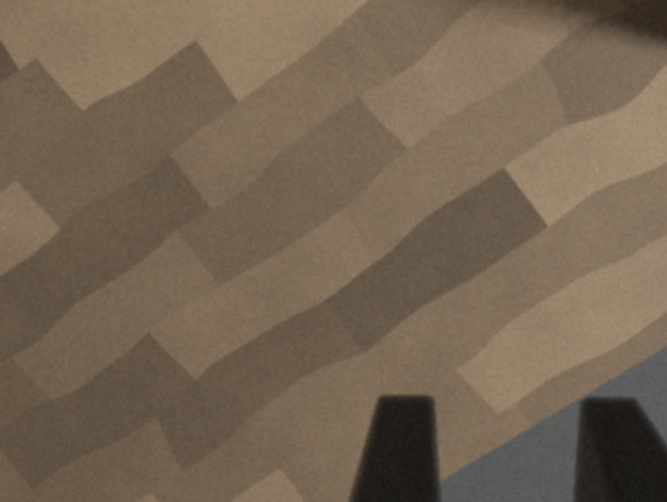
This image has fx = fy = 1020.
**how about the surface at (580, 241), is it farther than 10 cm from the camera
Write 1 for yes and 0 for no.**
1

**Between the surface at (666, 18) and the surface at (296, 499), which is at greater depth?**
surface at (296, 499)

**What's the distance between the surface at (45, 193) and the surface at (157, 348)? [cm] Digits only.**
4.3

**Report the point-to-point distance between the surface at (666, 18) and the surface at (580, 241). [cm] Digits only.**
5.0

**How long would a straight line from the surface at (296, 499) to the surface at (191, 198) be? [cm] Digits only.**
7.8

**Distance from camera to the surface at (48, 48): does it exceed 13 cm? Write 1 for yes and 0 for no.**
1

